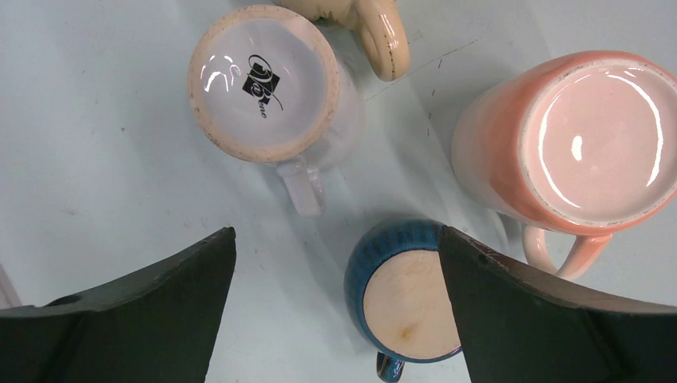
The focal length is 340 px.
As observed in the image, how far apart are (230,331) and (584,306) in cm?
25.0

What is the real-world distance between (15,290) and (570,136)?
0.390 metres

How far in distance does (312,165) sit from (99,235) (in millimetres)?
183

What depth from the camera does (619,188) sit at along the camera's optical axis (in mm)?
147

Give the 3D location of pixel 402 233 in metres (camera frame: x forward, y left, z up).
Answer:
(0.192, -0.034, -0.023)

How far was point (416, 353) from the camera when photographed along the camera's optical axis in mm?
186

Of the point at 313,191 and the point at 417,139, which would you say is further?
the point at 417,139

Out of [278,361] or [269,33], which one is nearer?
[269,33]

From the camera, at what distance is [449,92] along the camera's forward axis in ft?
0.757

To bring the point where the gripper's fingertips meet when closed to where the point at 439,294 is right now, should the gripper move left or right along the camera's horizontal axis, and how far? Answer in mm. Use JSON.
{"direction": "right", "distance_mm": 54}

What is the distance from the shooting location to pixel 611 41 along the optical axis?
21.8 cm

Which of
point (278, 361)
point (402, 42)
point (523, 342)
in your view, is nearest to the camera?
point (523, 342)

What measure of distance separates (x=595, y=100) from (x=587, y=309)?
0.118 meters

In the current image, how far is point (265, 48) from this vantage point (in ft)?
0.484

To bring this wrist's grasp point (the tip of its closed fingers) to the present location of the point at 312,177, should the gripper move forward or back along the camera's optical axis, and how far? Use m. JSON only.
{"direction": "forward", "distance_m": 0.053}

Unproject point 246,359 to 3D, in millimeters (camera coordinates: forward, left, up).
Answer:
(262, 73, -129)

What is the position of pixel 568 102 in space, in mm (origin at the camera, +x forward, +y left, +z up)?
(144, -96, 38)

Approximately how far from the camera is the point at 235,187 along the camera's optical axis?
24.8 centimetres

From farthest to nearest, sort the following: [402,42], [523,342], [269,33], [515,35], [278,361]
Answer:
1. [278,361]
2. [515,35]
3. [402,42]
4. [269,33]
5. [523,342]

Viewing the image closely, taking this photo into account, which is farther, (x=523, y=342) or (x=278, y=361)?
(x=278, y=361)

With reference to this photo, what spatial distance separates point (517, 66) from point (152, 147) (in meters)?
0.260

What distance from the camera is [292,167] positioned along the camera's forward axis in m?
0.173

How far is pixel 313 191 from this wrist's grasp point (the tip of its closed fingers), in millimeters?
52

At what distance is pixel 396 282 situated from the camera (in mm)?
183

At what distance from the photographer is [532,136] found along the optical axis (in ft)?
0.481

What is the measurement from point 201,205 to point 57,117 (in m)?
0.126

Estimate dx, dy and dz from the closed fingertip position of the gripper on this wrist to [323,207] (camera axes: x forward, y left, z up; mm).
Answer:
(83, 10, 8)
